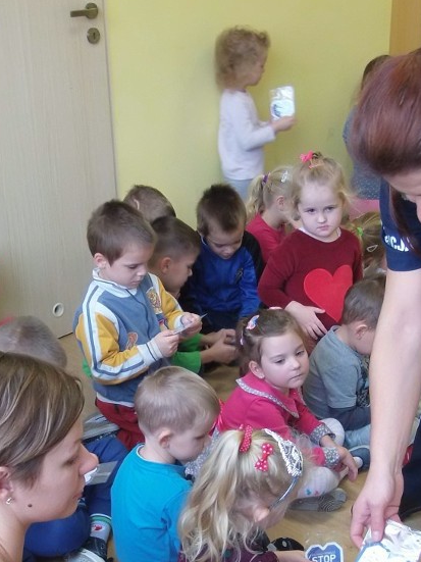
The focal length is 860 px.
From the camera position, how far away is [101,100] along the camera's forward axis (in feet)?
13.5

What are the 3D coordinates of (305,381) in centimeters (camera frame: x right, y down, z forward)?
(35, 38, 321)

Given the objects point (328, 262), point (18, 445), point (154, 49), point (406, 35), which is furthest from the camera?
point (406, 35)

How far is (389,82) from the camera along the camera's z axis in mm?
1480

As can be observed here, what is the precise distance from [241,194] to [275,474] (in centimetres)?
295

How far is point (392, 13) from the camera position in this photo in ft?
20.6

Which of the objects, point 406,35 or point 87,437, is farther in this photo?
point 406,35

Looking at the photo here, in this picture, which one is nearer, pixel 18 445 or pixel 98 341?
pixel 18 445

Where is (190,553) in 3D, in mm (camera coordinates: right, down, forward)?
(-45, 609, 1879)

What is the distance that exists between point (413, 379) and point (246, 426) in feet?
2.97

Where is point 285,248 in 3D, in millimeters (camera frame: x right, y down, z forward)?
(310, -130, 3607)

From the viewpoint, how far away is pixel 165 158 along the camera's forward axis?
14.7ft

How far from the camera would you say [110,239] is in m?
2.97

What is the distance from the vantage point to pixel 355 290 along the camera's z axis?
3085 mm

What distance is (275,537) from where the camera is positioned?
8.61 ft

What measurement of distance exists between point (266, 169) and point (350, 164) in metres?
0.80

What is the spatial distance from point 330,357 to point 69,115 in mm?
1714

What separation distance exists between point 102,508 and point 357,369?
41.9 inches

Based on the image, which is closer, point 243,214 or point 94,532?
point 94,532

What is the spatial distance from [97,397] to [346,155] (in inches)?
113

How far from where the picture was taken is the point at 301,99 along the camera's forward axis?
5.18m

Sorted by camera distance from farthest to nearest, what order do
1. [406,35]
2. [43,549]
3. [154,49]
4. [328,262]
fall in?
[406,35]
[154,49]
[328,262]
[43,549]

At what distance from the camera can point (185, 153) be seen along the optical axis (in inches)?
180
